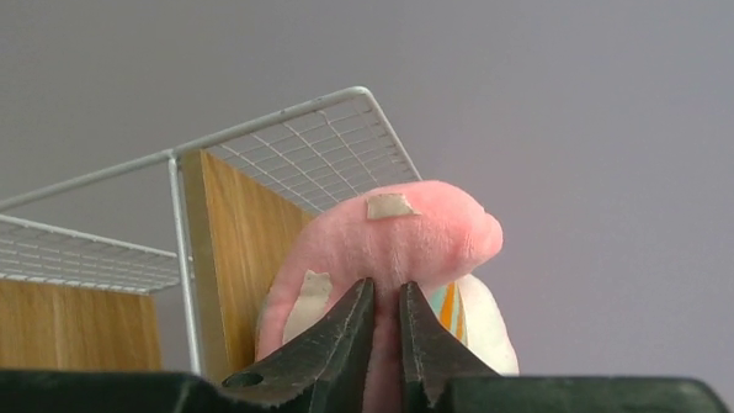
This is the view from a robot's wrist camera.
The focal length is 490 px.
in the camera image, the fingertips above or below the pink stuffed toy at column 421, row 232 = Below
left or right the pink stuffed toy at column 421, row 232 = Right
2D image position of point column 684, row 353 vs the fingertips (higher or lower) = Lower
